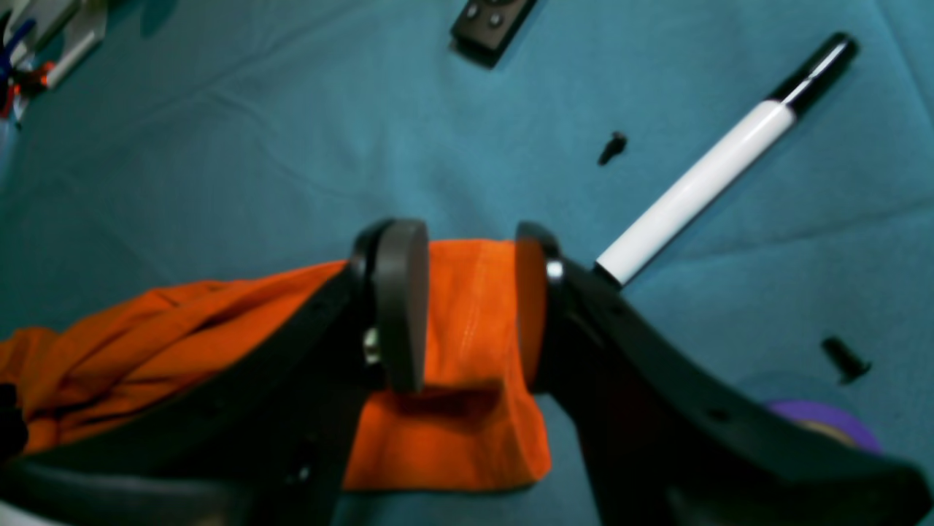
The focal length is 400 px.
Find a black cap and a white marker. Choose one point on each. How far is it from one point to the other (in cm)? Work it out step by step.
Black cap: at (815, 75), depth ~ 17.9 cm
White marker: at (779, 110), depth ~ 18.0 cm
Gap across the image ~ 2.2 cm
Depth gap = 18.0 - 17.9 = 0.1 cm
Straight-line distance = sqrt(gap across the image**2 + depth gap**2) = sqrt(2.2**2 + 0.1**2) = 2.2 cm
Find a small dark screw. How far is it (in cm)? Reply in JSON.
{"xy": [851, 364], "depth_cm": 15.9}
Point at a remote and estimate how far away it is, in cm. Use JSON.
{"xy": [487, 20], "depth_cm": 24.3}
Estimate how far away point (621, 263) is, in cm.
18.6
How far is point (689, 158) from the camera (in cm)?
19.9
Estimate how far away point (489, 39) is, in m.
0.240
